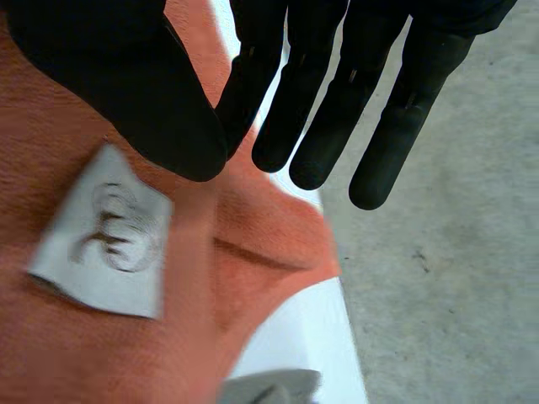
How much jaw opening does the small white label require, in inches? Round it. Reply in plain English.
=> About 2 inches.
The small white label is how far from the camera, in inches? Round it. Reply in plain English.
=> Roughly 5 inches.
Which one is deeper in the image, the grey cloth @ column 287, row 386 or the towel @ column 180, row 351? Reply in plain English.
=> The grey cloth, I'd say.
